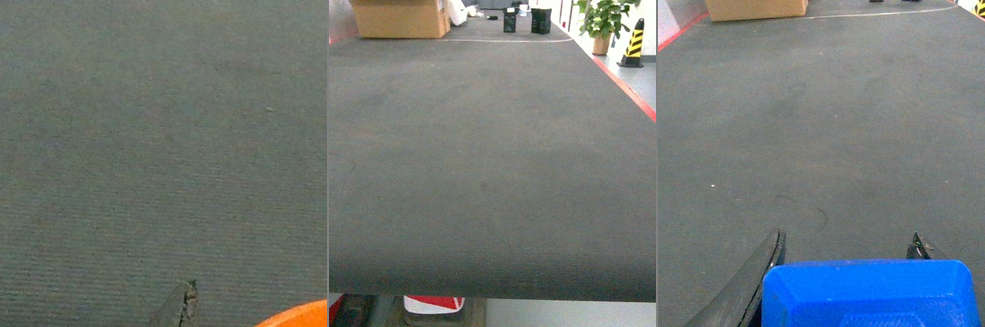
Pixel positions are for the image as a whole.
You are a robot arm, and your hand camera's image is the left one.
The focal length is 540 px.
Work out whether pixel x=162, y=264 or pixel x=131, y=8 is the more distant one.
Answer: Looks like pixel x=131, y=8.
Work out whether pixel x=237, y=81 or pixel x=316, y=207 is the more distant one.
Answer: Looks like pixel x=237, y=81.
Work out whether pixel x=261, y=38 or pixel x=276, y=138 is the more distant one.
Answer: Looks like pixel x=261, y=38.
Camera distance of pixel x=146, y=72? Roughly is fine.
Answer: Around 357 millimetres.
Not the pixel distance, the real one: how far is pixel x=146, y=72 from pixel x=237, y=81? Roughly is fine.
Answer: I'd say 60 millimetres.
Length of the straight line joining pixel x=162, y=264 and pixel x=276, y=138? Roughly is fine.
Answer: About 109 millimetres apart.
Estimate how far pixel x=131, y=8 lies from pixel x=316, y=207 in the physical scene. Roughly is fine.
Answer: Straight line: 205 millimetres.
